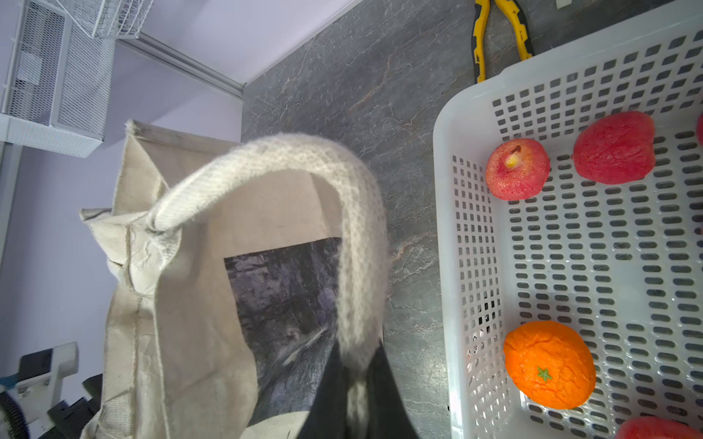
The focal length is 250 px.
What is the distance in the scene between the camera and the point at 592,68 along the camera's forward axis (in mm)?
183

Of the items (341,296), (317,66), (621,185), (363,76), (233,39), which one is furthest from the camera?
(233,39)

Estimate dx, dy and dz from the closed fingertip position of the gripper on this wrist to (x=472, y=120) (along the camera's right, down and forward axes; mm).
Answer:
(114, -132, 143)

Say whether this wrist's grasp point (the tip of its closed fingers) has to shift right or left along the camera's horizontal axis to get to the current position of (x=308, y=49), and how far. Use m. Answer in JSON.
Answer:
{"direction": "left", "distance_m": 0.104}

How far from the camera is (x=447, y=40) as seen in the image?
13.86 inches

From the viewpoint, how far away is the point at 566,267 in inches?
9.69

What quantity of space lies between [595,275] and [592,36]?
0.632ft

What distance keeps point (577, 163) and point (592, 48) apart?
0.087 m

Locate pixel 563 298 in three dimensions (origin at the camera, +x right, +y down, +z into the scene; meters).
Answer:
(0.208, 0.082, 0.247)

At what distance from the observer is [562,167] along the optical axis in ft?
0.849

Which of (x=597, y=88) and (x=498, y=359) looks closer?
(x=597, y=88)

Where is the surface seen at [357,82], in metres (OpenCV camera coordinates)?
(0.003, -0.222, 0.453)

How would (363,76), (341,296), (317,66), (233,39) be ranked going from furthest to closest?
(233,39) → (317,66) → (363,76) → (341,296)

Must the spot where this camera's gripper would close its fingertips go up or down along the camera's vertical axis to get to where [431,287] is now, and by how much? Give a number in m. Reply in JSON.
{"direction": "down", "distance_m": 0.046}

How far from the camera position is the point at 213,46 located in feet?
2.019

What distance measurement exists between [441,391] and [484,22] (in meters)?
0.441

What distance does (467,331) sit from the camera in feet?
0.722

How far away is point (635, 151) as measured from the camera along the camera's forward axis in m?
0.189

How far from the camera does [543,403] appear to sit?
21.2cm

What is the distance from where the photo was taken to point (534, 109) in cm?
22.5

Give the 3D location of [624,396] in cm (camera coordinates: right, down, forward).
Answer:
(23.8, 15.4, 21.8)

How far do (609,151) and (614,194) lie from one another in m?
0.059

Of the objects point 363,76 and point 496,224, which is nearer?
point 496,224

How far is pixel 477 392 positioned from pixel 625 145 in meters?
0.224

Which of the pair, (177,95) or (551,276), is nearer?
(551,276)

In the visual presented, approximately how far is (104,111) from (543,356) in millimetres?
680

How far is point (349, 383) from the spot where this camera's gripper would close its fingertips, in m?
0.024
